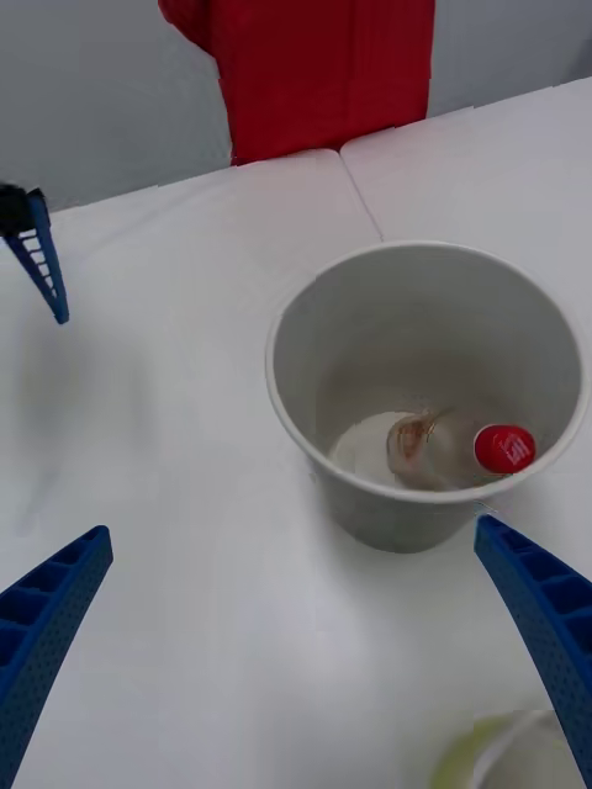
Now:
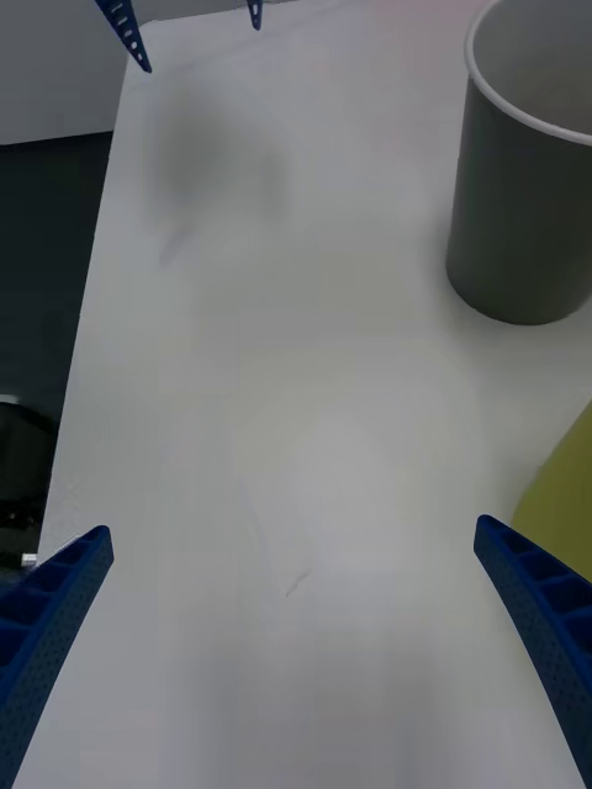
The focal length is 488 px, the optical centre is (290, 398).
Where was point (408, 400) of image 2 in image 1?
[295, 672]
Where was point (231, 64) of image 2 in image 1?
[94, 268]
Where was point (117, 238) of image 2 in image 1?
out of view
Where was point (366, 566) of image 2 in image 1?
out of view
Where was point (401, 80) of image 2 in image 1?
[264, 268]
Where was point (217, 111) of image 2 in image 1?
[80, 325]
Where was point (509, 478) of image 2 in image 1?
[412, 764]
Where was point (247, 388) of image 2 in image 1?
[118, 684]
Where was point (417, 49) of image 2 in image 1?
[277, 232]
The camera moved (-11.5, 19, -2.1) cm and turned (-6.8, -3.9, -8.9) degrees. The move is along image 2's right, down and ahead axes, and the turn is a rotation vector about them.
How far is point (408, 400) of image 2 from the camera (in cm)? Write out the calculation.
In image 1: (295, 672)
Lens distortion: small
Corrected for the turn = (295, 672) rotated by (6.8, 3.9, 8.9) degrees = (291, 601)
Parallax in y = 601 - 400 = 201 px
Pixels from centre = 601 - 398 = 203 px
Depth = (focal length * move down - pixels from centre * move ahead) / parallax = (488 * 19 - 203 * (-2.1)) / 201 = (9272 - (-426.3)) / 201 = 9698.3 / 201 = 48.3 cm
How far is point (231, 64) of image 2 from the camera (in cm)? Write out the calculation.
In image 1: (94, 268)
Lens distortion: too large to triangulate
Depth by eye ~ 73.0 cm
